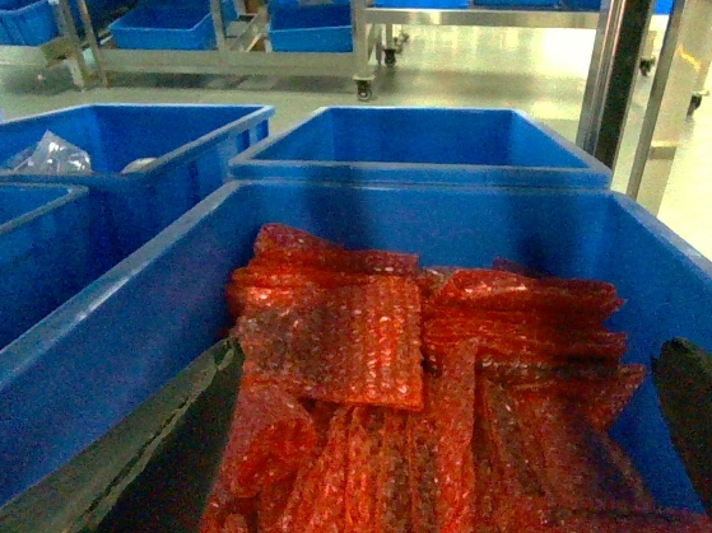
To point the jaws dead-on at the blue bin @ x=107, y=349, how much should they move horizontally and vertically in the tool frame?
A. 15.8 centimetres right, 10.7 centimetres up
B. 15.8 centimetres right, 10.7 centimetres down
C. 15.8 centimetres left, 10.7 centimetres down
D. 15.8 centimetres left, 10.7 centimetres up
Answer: C.
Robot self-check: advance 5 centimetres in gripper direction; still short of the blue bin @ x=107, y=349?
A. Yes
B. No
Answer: A.
